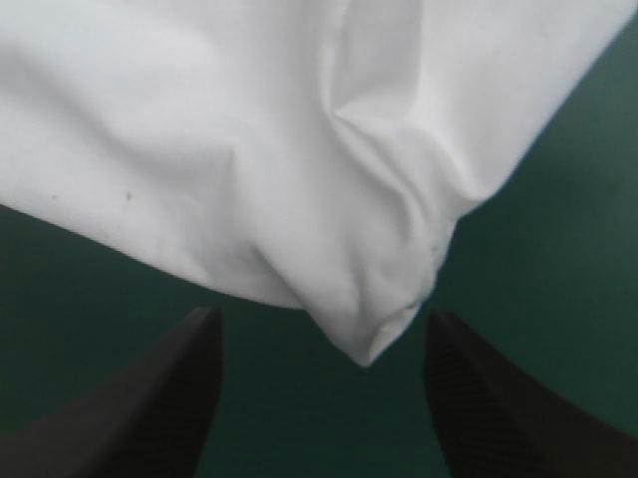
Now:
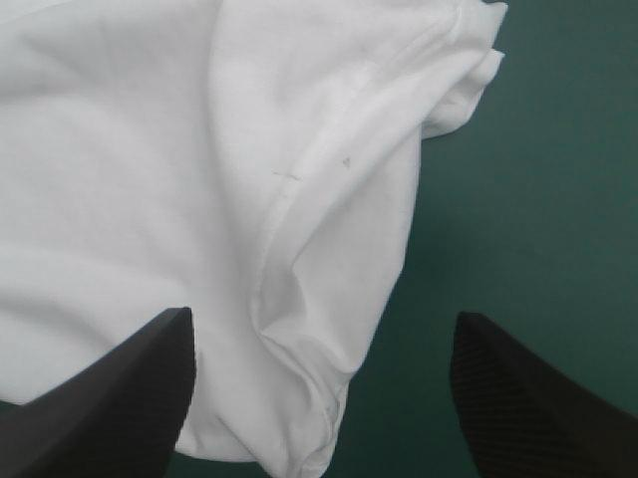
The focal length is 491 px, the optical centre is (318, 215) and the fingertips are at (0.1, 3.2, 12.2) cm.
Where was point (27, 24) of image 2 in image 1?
out of view
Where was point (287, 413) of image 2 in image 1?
[365, 250]
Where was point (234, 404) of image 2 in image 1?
[278, 230]
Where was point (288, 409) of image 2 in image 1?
[368, 244]
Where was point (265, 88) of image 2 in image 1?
out of view
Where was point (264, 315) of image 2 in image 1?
[344, 80]
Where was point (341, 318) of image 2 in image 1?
[479, 109]
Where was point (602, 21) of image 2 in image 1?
out of view
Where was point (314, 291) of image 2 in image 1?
[438, 57]
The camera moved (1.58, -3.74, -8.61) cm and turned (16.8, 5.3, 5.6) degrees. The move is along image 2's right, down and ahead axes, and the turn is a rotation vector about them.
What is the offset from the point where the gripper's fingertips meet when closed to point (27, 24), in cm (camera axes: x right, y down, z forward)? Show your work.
Same point in image 1: out of view, so can't triangulate
Depth by eye ≈ 21.9 cm
Right of the camera ≈ -12.8 cm
Down from the camera ≈ -8.5 cm
From the fingertips = (right, down, depth) - fingertips = (-12.8, -8.5, 21.9) - (0.1, 3.2, 12.2) = (-12.9, -11.7, 9.7) cm
Between the fingers? no
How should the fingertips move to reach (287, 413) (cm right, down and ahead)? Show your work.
Same point in image 1: (365, 250)
Lens distortion: small
Without the rotation = (365, 250) rotated by (-16.8, -5.3, -5.6) degrees = (332, 399)
Parallax in x = 332 - 287 = 45 px
Pixels from centre = 332 - 318 = 14 px
Depth = (focal length · move right - pixels from centre · move ahead) / parallax = (491 · 1.58 - 14 · (-8.61)) / 45 = (775.78 - (-120.54)) / 45 = 896.32 / 45 = 19.9 cm
Right of the camera = (x - centre x) · depth / focal length = (287 - 318) · 19.9 / 491 = -1.3 cm
Down from the camera = (y - centre y) · depth / focal length = (413 - 215) · 19.9 / 491 = 8.0 cm
From the fingertips = (right, down, depth) - fingertips = (-1.3, 8.0, 19.9) - (0.1, 3.2, 12.2) = (-1.4, 4.8, 7.7) cm
Between the fingers? no
